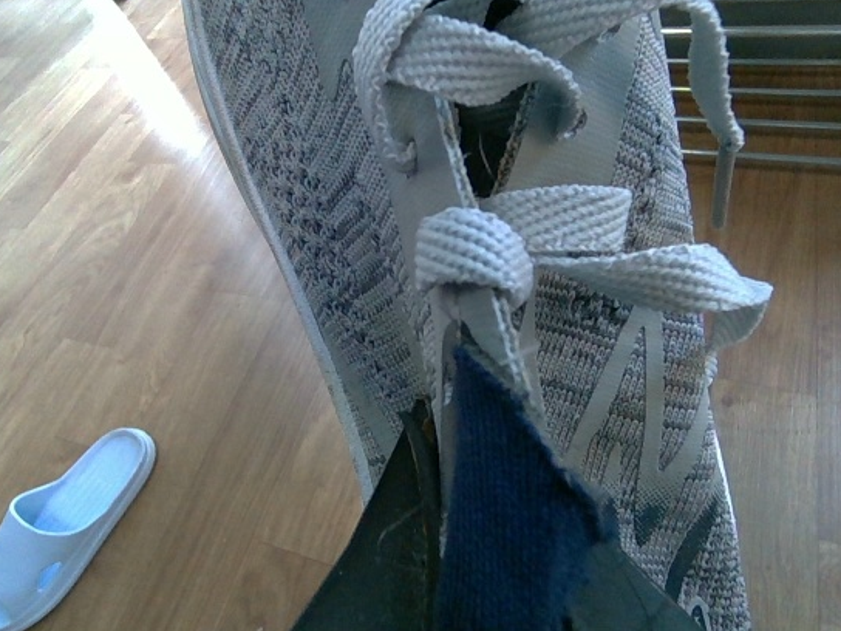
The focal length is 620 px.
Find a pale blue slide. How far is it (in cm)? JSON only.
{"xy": [51, 532], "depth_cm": 63.1}
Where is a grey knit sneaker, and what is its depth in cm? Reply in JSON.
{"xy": [308, 183], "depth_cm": 11.2}
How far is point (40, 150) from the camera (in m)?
1.162
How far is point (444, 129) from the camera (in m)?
0.076
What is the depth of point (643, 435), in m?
0.097
